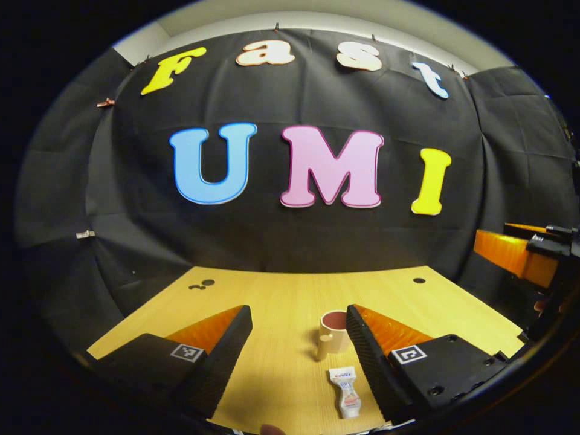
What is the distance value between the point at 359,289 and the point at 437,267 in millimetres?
491

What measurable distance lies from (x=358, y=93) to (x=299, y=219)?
0.584 meters

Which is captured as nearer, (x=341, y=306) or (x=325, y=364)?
(x=325, y=364)

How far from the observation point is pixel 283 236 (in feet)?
2.266

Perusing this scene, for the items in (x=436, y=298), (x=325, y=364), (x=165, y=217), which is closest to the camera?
(x=325, y=364)

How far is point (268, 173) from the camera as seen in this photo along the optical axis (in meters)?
0.622

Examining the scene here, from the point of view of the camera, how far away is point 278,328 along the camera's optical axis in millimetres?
410

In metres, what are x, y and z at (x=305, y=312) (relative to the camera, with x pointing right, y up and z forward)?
(0.040, -0.302, 0.485)

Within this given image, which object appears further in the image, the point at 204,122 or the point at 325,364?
the point at 204,122

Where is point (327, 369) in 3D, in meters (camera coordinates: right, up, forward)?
(0.070, -0.345, 0.268)

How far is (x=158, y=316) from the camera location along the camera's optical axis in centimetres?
38.5

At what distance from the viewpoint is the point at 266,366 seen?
0.279 metres

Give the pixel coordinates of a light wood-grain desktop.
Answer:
[284, 302]

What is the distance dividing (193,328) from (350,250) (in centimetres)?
67.9

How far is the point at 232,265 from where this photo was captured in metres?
0.722

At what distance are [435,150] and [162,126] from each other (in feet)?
3.499

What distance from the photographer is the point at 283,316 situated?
46.6cm

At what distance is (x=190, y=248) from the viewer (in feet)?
2.263

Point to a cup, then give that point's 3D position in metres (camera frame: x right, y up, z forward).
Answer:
(333, 333), at (0.081, -0.257, 0.307)

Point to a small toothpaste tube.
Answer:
[347, 393]
